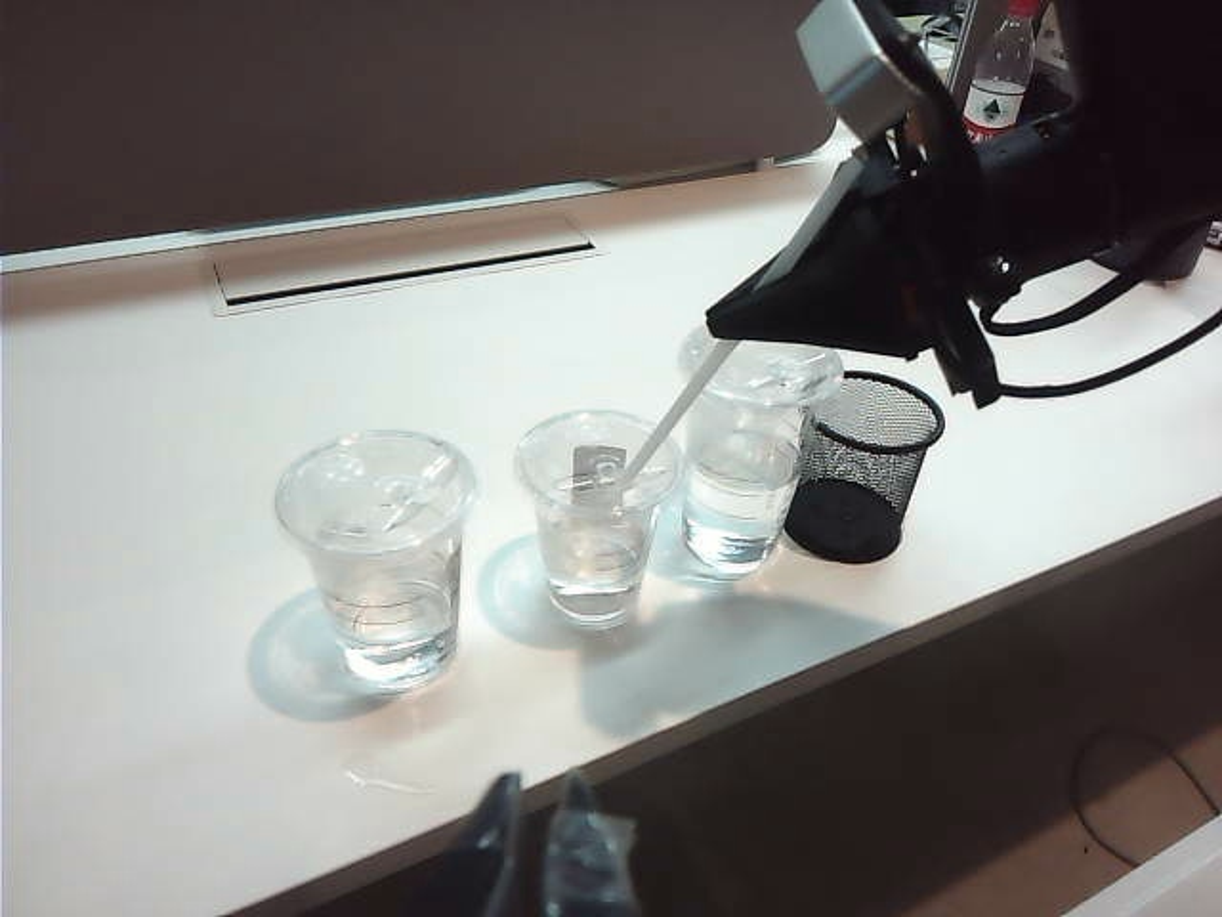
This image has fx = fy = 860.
Q1. What's the actual width across the small cup located at (375, 505)?
(A) 4.6 cm
(B) 7.9 cm
A1. (B) 7.9 cm

Q2. How long is the small cup located at (375, 505)?
(A) 29.4 cm
(B) 13.8 cm
(C) 62.3 cm
A2. (B) 13.8 cm

